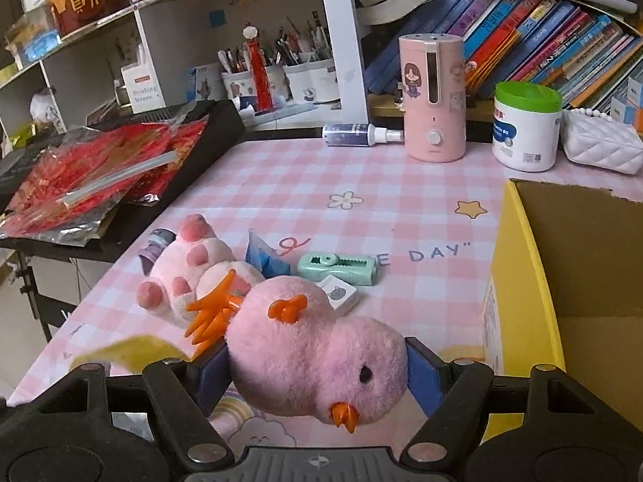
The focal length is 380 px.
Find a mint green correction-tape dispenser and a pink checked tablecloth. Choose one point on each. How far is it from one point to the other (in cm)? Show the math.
Mint green correction-tape dispenser: pixel (337, 268), depth ≈ 32.5 cm
Pink checked tablecloth: pixel (370, 183), depth ≈ 45.8 cm
Difference across the image ≈ 11.2 cm
Depth difference = 45.8 − 32.5 = 13.3 cm
Distance = √(difference across the image² + depth difference²) = √(11.2² + 13.3²) = 17.4 cm
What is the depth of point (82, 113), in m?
0.885
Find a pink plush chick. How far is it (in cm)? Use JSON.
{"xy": [314, 356], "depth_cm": 11.7}
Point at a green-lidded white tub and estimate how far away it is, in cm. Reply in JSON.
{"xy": [525, 128], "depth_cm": 39.4}
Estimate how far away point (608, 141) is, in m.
0.376
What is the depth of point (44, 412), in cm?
6.2
